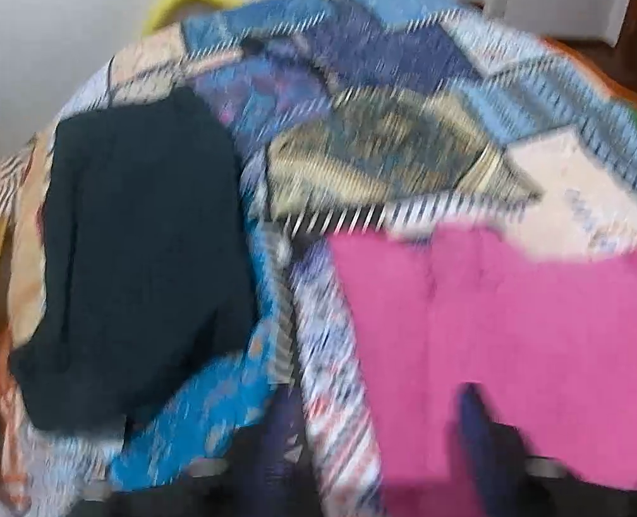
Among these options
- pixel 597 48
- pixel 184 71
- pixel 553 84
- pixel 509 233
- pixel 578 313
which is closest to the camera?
pixel 578 313

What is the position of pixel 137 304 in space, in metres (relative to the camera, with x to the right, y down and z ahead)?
(-0.138, 0.031, 0.270)

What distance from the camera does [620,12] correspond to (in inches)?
52.20

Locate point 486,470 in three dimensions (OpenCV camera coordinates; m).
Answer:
(0.040, 0.052, 0.078)

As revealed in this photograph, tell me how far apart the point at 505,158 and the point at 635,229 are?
0.482ft

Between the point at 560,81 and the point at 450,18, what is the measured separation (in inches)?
7.75

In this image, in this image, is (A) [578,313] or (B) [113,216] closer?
(A) [578,313]

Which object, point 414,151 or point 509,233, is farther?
point 414,151

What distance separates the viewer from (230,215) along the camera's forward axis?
0.28 metres

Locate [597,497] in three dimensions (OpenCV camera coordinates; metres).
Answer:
(0.056, 0.049, 0.053)

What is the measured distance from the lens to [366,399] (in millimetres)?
170

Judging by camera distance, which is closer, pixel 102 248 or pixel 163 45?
pixel 102 248

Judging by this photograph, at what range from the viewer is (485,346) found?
6.86 inches

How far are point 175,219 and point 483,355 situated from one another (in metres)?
0.24

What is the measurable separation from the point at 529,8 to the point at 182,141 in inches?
73.37

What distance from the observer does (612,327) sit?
0.17 meters

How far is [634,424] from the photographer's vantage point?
129 millimetres

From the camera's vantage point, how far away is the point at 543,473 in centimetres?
6.3

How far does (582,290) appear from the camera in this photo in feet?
0.63

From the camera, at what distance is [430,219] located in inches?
10.80

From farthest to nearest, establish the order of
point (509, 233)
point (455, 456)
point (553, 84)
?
point (553, 84) > point (509, 233) > point (455, 456)

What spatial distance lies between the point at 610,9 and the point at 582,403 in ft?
8.04

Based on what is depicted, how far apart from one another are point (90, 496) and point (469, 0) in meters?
1.04
